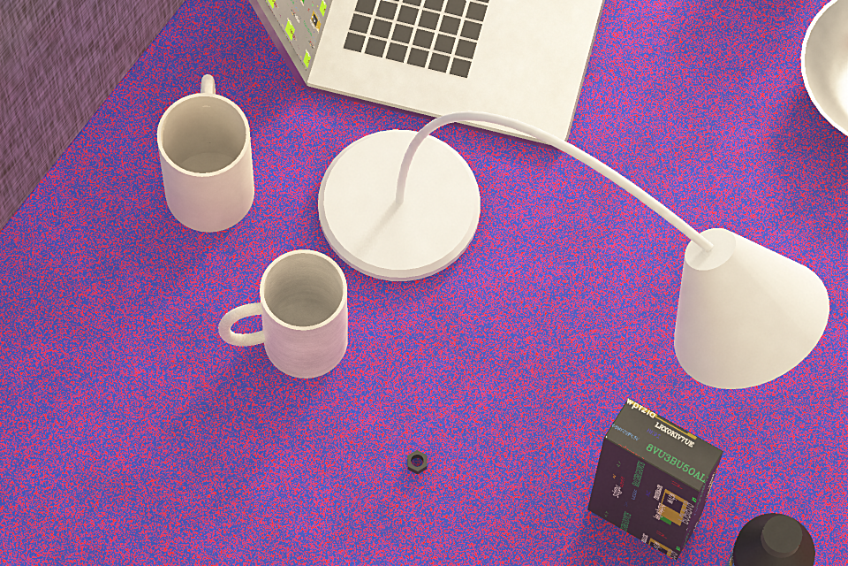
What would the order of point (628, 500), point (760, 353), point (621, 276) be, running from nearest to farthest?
point (760, 353), point (628, 500), point (621, 276)

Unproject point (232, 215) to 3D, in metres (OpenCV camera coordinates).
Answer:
(-0.161, -0.057, 2.427)

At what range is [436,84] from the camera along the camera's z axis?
2.489 metres

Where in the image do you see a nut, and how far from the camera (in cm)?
[417, 455], 236.4 cm

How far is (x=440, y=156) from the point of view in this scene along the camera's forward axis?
8.055 ft

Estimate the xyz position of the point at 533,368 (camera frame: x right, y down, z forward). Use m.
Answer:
(0.091, 0.071, 2.401)

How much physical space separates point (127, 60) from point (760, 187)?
707 millimetres

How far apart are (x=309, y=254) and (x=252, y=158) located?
0.587 ft

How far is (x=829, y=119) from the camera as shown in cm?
244.8

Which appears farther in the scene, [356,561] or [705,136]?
[705,136]

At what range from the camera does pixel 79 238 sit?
8.001 feet

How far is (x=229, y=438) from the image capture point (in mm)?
2372

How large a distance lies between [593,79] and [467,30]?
0.117 meters

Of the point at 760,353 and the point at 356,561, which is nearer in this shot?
the point at 760,353

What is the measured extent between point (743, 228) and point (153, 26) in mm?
706

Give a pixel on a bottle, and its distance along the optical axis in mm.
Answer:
(773, 543), 2196 mm

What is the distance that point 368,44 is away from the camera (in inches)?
98.48

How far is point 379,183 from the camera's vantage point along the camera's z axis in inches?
96.24

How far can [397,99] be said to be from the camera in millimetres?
2482
